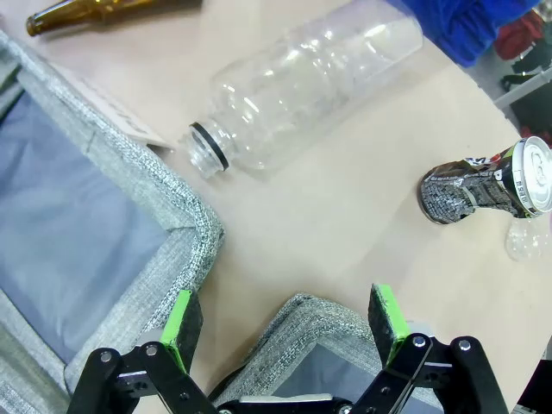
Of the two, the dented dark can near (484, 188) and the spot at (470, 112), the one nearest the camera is the dented dark can near (484, 188).
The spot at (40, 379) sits 18 cm from the camera.
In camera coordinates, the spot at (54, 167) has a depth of 23 cm.
